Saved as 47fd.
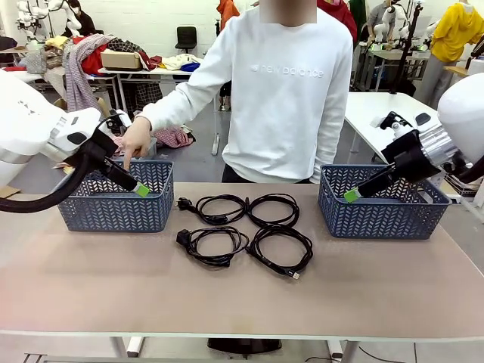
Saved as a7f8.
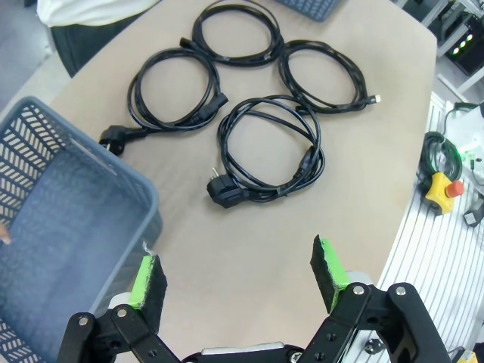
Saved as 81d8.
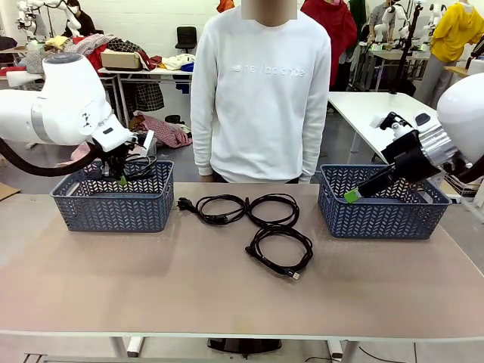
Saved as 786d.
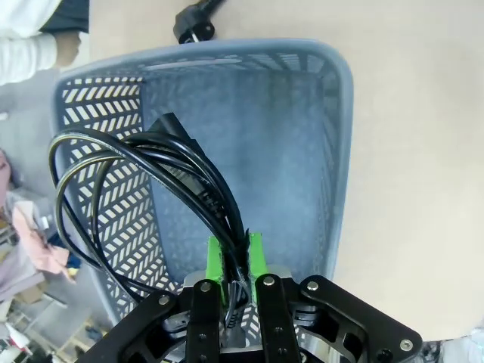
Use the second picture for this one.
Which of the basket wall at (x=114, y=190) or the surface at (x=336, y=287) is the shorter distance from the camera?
The nearer to the camera, of the basket wall at (x=114, y=190) and the surface at (x=336, y=287), is the surface at (x=336, y=287).
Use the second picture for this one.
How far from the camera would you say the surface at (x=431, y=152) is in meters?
The distance between the lens and the surface at (x=431, y=152) is 0.611 m.
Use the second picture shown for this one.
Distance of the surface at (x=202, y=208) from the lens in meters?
From the lens, the surface at (x=202, y=208) is about 0.361 m away.
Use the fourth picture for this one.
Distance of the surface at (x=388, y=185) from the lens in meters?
In camera coordinates, the surface at (x=388, y=185) has a depth of 0.258 m.
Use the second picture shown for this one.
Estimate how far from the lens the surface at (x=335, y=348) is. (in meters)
From the look of it, the surface at (x=335, y=348) is 0.069 m from the camera.
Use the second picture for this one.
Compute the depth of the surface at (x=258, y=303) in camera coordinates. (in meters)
In camera coordinates, the surface at (x=258, y=303) has a depth of 0.336 m.
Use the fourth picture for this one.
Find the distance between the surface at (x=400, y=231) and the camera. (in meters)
Measured from the camera, the surface at (x=400, y=231) is 0.271 m away.
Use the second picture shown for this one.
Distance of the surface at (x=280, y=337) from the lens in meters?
The camera depth at the surface at (x=280, y=337) is 0.326 m.
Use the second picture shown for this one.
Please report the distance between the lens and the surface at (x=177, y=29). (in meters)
Relative to the camera, the surface at (x=177, y=29) sits at a depth of 0.444 m.
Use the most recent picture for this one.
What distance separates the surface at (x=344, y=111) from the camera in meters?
The surface at (x=344, y=111) sits 0.131 m from the camera.
